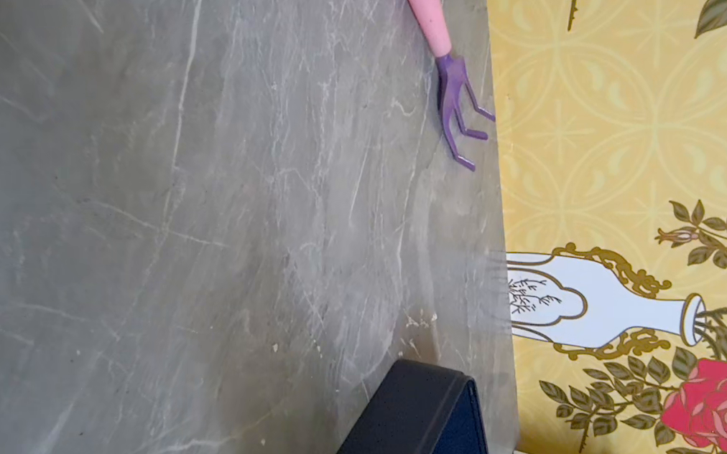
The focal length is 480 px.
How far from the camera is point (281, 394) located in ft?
0.927

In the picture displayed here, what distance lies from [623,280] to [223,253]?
54.2 centimetres

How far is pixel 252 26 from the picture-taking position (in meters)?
0.259

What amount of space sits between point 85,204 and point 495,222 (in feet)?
1.660

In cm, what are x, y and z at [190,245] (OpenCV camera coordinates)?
(-8.4, 0.9, 22.6)

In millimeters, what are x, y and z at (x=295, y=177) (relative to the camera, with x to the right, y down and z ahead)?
(-42, -28, 290)

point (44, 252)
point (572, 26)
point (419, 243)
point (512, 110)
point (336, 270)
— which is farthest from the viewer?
point (512, 110)

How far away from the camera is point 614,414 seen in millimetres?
689

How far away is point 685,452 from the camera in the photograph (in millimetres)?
658

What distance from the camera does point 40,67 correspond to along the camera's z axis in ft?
0.555

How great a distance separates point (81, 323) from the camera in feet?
0.597

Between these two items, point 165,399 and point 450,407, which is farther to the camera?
point 450,407

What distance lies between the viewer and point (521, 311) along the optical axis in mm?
699

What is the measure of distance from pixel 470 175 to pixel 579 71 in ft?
0.551

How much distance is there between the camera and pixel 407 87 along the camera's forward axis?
0.409 meters

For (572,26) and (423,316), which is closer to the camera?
(423,316)

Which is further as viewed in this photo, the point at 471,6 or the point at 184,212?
the point at 471,6

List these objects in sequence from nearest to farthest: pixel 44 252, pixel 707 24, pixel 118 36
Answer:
pixel 44 252 < pixel 118 36 < pixel 707 24

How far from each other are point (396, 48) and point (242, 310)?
23.9 cm

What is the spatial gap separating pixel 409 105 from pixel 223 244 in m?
0.227

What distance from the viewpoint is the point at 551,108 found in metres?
0.589

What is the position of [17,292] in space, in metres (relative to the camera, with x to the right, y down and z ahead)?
(-0.126, 0.022, 0.162)

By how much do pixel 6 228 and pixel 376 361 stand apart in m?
0.273
